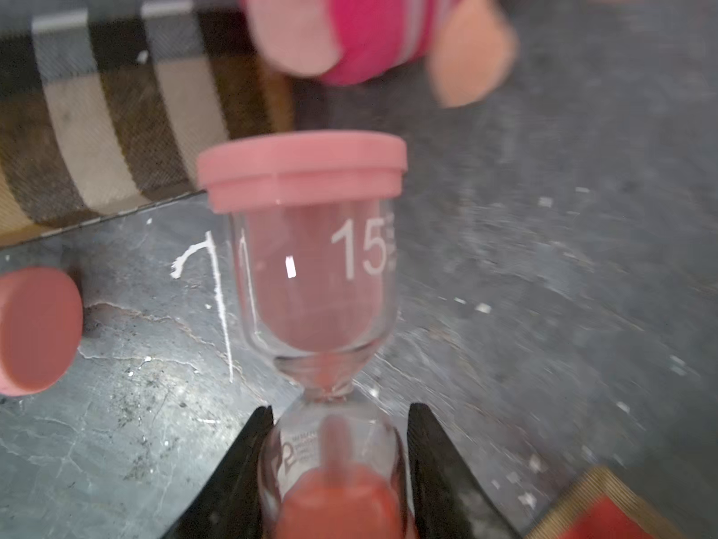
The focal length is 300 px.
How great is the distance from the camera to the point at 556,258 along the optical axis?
18.7 centimetres

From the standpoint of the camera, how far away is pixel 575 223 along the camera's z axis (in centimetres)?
18.7

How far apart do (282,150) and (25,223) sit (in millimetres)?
94

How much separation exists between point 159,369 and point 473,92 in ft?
0.574

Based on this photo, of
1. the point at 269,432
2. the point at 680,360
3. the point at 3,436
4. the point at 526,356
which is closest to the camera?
the point at 269,432

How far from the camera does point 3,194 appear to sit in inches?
3.31

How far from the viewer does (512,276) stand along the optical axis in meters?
0.181

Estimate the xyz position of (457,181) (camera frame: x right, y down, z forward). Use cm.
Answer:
(5.2, -4.4, 16.3)

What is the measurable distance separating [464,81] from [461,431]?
173mm

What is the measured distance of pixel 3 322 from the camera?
0.290 ft

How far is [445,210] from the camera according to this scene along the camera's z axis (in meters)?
0.163

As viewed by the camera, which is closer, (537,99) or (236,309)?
(236,309)

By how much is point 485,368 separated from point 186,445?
6.49 inches

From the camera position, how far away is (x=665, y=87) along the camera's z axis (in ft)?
0.629

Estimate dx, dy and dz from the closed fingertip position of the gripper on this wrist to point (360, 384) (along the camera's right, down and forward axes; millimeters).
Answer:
(6, 10, 67)

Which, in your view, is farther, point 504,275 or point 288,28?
point 504,275

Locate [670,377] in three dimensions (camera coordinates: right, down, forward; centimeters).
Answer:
(21.8, 7.1, 22.7)

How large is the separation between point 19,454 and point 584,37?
34.3 centimetres

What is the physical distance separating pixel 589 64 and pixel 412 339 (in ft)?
0.580

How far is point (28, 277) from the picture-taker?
0.096 metres

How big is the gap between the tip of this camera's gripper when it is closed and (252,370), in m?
0.070

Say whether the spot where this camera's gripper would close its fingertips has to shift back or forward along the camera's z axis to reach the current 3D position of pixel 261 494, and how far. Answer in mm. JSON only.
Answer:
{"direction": "back", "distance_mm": 25}

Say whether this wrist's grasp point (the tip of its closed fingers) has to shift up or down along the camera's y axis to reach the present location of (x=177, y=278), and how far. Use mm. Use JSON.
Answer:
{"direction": "up", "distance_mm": 43}

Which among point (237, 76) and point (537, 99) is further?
point (537, 99)

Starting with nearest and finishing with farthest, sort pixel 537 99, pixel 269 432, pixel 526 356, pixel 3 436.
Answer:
pixel 269 432 < pixel 3 436 < pixel 537 99 < pixel 526 356

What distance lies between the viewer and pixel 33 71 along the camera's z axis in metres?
0.083

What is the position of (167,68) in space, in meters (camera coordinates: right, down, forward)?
(-0.061, -0.060, 0.090)
